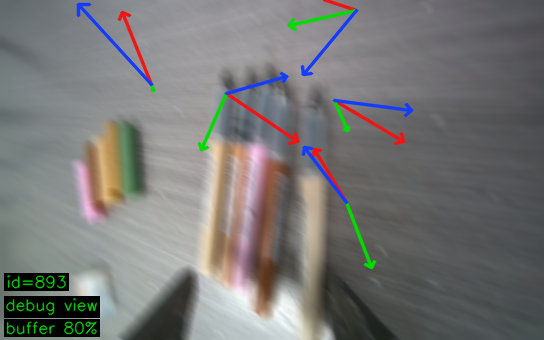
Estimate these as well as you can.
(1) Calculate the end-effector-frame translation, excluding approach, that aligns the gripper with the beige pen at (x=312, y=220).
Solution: 26 mm right / 27 mm up
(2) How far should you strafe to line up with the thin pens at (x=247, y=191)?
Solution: 6 mm left
